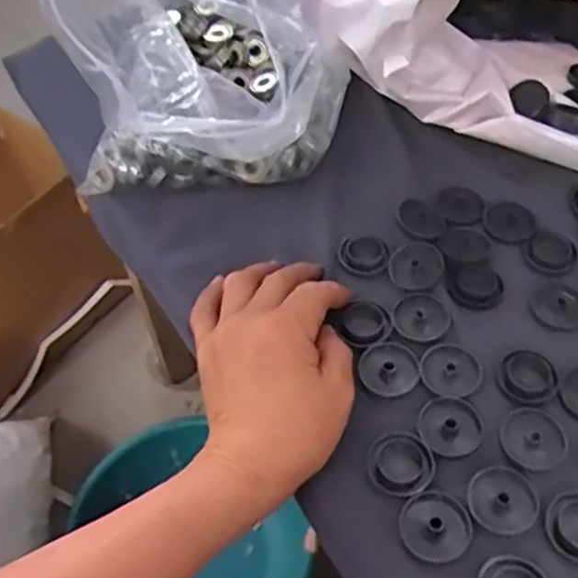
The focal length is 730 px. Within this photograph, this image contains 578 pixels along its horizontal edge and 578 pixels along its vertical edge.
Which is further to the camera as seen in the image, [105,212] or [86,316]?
[86,316]

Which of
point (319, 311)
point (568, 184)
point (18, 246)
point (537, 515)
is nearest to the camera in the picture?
point (537, 515)

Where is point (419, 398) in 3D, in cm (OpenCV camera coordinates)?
(7.2, 6.0, 39.9)

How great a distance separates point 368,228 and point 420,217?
0.035 metres

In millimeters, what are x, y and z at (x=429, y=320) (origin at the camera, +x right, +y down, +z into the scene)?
(83, 18, 428)

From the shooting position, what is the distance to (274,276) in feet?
1.382

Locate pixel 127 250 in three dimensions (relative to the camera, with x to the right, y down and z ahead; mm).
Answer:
(-110, -27, 501)

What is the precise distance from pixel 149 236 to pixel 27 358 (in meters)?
0.575

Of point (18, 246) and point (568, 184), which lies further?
point (18, 246)

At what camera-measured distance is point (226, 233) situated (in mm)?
493

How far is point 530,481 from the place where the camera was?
36.5 cm

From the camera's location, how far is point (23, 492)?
2.272 ft

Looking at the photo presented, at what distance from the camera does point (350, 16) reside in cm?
43.4

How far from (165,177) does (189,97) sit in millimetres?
68

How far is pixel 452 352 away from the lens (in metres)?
0.414

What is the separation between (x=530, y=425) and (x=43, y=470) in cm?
53.9

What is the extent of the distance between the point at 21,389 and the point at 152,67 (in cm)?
61.4

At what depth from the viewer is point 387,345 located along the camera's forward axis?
0.418 meters

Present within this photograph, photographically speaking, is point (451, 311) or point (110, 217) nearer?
point (451, 311)

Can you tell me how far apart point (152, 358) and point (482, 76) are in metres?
0.627

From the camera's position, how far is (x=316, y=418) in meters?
0.367

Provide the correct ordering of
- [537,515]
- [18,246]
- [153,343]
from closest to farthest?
[537,515], [18,246], [153,343]

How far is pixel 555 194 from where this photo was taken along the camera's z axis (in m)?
0.486
